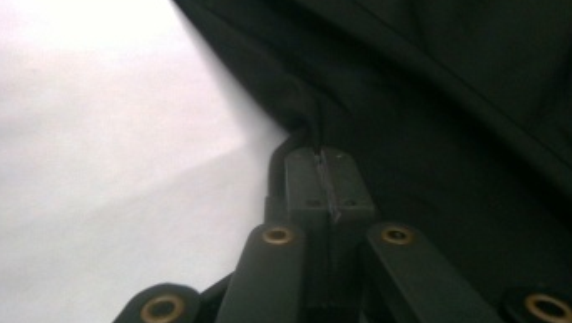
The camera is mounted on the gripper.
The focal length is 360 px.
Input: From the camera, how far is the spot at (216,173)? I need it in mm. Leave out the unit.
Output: 120
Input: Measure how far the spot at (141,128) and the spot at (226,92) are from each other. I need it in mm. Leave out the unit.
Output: 32
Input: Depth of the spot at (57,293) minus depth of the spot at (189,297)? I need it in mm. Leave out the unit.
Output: 39
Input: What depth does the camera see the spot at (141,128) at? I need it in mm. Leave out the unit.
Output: 121
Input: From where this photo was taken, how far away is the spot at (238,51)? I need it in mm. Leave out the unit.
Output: 127
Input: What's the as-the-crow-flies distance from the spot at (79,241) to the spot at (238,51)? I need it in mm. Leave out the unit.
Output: 79
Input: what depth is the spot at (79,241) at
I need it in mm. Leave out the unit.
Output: 105
